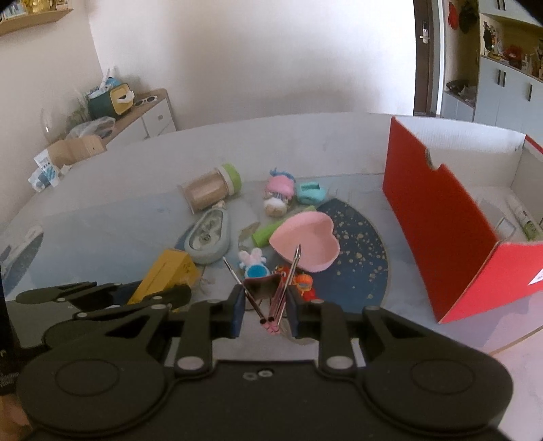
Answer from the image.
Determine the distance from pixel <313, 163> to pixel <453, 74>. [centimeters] ~284.4 cm
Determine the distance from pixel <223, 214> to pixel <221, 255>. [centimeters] ~5.6 cm
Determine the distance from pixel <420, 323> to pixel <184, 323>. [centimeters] ~19.2 cm
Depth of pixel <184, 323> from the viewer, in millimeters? ~83 mm
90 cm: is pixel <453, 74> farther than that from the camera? Yep
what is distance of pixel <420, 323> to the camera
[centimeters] ~17.7 cm
